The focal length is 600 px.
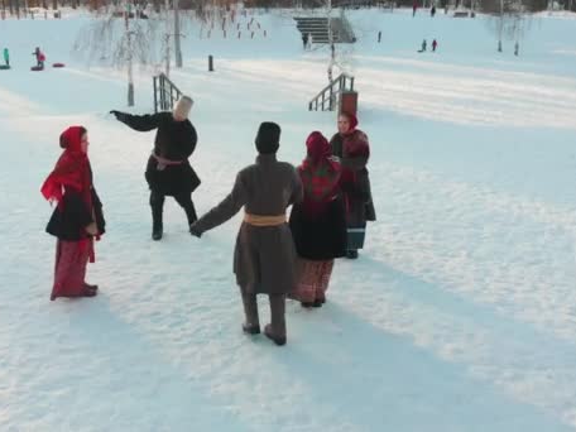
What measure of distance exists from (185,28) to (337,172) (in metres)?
38.4

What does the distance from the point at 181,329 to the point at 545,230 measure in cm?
455

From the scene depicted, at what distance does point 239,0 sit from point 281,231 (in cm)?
4896

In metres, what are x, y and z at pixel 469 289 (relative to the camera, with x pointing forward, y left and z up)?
(5.29, -1.56, -0.64)

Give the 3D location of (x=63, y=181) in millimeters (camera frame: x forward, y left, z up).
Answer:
(4329, 1653, 256)

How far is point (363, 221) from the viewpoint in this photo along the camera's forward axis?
568cm

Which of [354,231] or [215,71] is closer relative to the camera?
[354,231]

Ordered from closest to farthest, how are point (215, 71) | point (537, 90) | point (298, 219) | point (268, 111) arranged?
point (298, 219)
point (268, 111)
point (537, 90)
point (215, 71)

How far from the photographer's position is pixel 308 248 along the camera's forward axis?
4420 mm

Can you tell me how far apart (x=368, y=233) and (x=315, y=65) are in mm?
24545

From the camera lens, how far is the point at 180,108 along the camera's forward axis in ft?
18.3

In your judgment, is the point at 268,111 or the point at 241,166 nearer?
the point at 241,166

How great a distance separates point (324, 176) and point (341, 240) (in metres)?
0.55

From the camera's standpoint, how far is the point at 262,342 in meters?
4.23

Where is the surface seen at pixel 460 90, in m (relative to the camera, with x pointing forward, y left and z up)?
(21.00, -5.91, 4.32)

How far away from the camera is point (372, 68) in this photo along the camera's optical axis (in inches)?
1128

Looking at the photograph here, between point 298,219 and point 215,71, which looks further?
point 215,71

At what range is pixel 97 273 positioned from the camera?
211 inches

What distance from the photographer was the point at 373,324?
460 centimetres

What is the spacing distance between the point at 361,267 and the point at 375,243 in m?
0.72

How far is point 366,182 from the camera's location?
5531 mm

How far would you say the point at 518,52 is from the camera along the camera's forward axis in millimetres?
38167

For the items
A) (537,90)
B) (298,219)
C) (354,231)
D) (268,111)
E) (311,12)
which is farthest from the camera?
(311,12)
